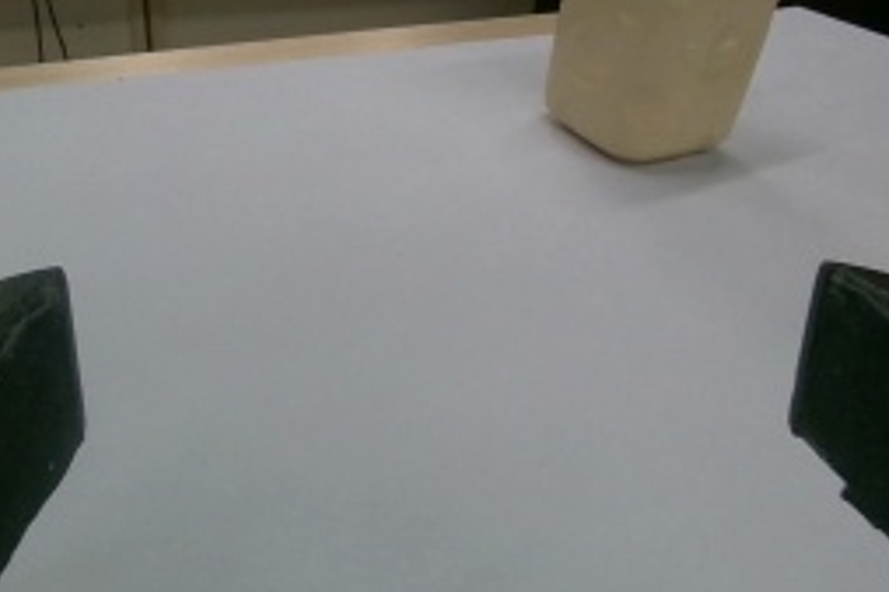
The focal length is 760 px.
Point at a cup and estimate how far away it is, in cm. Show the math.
Location: (666, 33)
Edge pixels: (560, 7), (752, 62)
Span in the image = sqrt((752 - 560)^2 + (62 - 7)^2) = 200 px
Physical span: about 9.6 cm
Depth = focal length * physical span / span in the image = 760 * 9.6 / 200 = 36.5 cm
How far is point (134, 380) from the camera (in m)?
0.239
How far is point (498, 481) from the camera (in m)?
0.215
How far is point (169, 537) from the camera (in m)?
0.193
